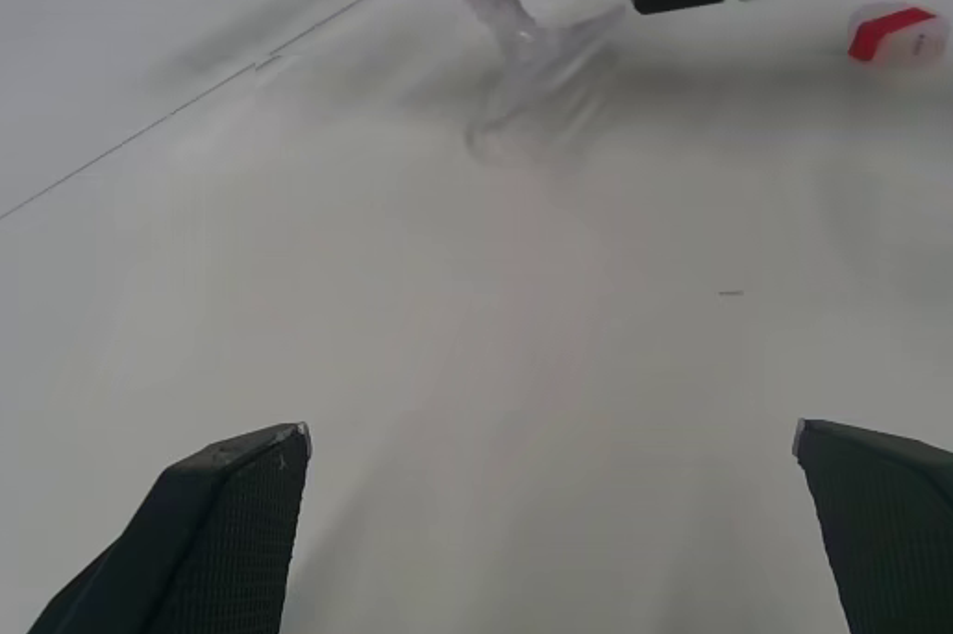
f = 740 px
Question: Say the depth of the small red-and-white cap at (892, 36). A rough figure will do.
Answer: 0.30 m

Question: Can the hand, opened 0.02 m, get around the small red-and-white cap at (892, 36)? Write 1 for yes and 0 for no.
Answer: 0

Question: Can you measure the pale counter at (511, 548) to the small red-and-white cap at (892, 36)? A rough figure will do.
Answer: 0.28 m

Question: Find the distance between the pale counter at (511, 548) and the camera. A rough figure will do.
Answer: 0.16 m

